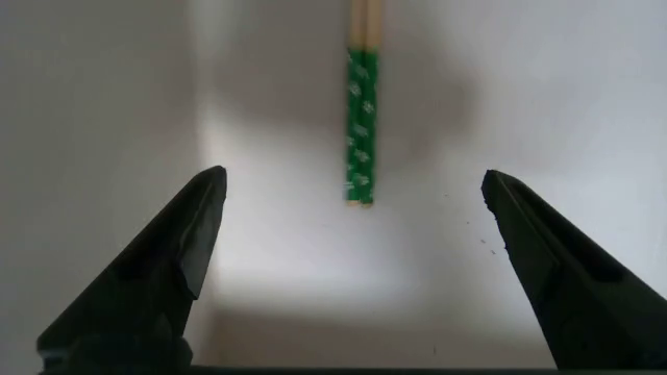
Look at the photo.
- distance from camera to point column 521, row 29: 177mm
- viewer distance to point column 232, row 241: 211mm
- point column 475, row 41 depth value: 180mm
